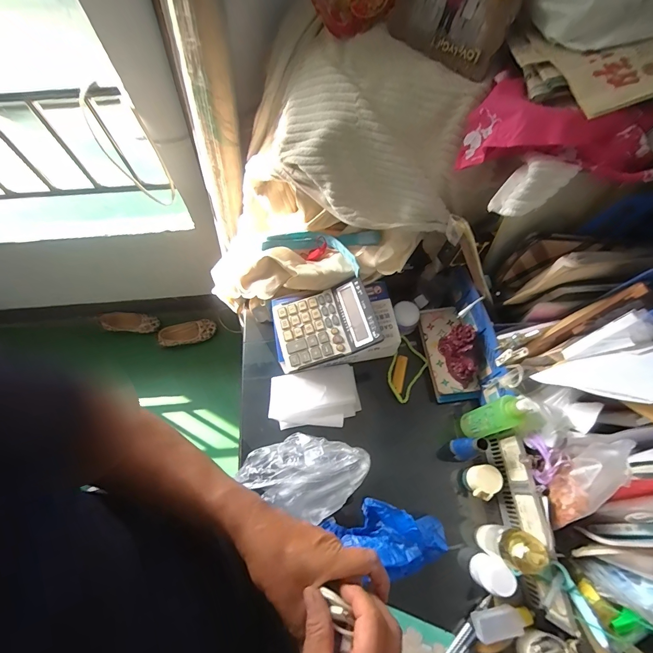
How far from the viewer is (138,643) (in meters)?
0.407

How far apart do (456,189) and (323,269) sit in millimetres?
250

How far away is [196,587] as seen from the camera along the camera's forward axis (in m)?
0.447

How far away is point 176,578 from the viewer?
44.4 centimetres

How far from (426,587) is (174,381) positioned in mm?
1341

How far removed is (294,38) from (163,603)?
846mm

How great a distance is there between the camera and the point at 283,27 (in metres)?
0.621

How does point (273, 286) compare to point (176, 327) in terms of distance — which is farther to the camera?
point (176, 327)

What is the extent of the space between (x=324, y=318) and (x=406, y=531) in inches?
14.29

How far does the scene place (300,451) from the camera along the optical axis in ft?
1.845

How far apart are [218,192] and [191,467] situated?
25.49 inches

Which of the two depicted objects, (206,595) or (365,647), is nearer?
(365,647)

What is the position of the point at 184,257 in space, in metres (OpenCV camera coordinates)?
(-0.545, -0.266, 1.337)

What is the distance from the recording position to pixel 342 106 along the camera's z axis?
0.495 m

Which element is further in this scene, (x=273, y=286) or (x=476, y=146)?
(x=273, y=286)

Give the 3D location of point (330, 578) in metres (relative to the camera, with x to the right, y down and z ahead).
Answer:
(0.004, 0.238, 0.329)

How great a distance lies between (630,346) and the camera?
450mm

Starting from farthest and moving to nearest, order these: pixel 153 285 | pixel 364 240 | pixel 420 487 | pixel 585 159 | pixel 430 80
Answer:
pixel 153 285 > pixel 420 487 > pixel 364 240 > pixel 430 80 > pixel 585 159

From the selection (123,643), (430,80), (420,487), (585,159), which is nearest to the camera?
(123,643)

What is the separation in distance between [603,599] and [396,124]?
2.161 ft

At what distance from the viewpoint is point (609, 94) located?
15.65 inches

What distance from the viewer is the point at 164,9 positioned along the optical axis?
0.558m

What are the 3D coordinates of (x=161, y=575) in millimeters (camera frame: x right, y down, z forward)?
(-208, 314, 440)
